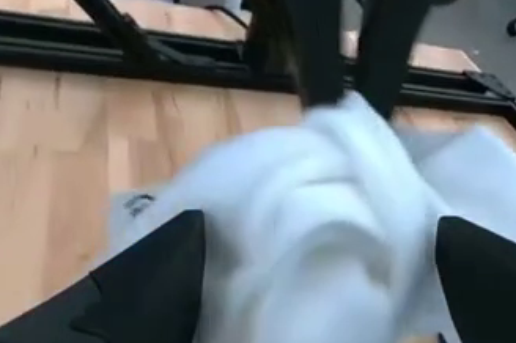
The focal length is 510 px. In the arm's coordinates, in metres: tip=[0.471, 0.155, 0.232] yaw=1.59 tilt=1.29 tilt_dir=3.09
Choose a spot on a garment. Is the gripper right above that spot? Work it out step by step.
Garment: pixel (320, 208)
Where the gripper would land: (324, 234)
Error right in the picture ≈ -0.005 m
Error up in the picture ≈ -0.005 m (measured in the arm's xy plane; from this camera angle, the point appears above the landing spot)
Picture right, in the arm's axes = (cos(yaw), sin(yaw)) = (cos(1.59), sin(1.59)) = (-0.019, 1.000)
Picture up, in the arm's axes = (-sin(yaw), cos(yaw)) = (-1.000, -0.019)
Move = error right × picture right + error up × picture up = -0.005 × (-0.019, 1.000) + (-0.005) × (-1.000, -0.019) = (0.005, -0.005) m
Target = tip + move = (0.471, 0.155) + (0.005, -0.005) = (0.476, 0.150) m
Length of the move = √(0.005² + (-0.005)²) = 0.007 m
Lined up (within 0.02 m)? 0.007 < 0.02, so yes
